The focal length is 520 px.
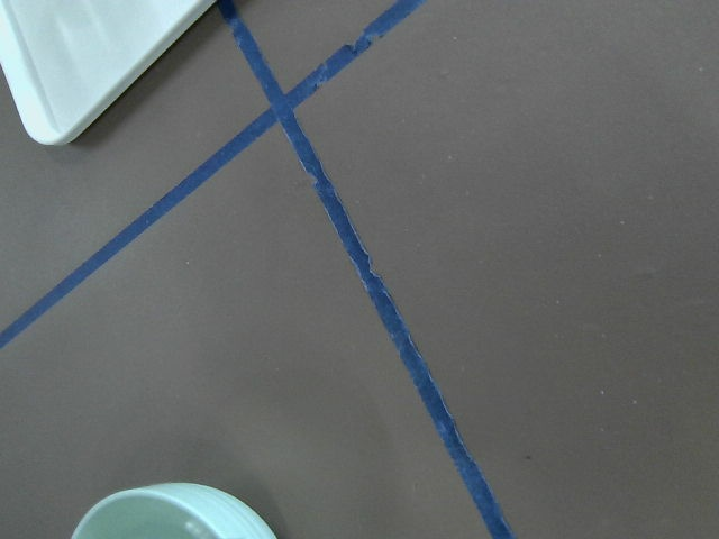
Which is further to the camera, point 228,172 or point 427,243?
point 228,172

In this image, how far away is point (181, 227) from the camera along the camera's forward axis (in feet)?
1.028

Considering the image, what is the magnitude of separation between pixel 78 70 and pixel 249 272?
0.195 m

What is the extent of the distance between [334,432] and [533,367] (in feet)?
0.350

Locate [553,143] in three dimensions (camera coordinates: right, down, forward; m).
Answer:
(0.084, -0.055, 0.228)

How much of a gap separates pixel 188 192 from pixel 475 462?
21.9 centimetres

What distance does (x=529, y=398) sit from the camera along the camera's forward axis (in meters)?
0.230

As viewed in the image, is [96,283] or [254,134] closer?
[254,134]

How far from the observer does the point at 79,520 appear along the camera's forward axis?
34.8 centimetres

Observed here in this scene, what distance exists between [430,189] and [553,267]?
67mm

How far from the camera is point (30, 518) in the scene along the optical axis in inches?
14.52

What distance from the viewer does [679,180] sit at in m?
0.208

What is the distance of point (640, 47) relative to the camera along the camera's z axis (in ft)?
0.702

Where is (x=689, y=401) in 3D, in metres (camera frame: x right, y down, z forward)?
(0.130, 0.053, 0.206)

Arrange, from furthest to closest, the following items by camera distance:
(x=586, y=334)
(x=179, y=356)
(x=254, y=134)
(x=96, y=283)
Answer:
(x=96, y=283) → (x=179, y=356) → (x=254, y=134) → (x=586, y=334)

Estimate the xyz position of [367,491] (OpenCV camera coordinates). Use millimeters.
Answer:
(4, 113, 261)

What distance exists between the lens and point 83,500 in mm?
346

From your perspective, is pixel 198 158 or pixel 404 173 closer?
pixel 404 173

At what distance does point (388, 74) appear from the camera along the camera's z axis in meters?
0.259

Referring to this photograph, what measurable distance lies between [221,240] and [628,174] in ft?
0.692

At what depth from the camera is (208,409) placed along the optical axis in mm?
304

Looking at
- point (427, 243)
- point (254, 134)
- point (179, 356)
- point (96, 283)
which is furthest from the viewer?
point (96, 283)

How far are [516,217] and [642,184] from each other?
0.168 ft
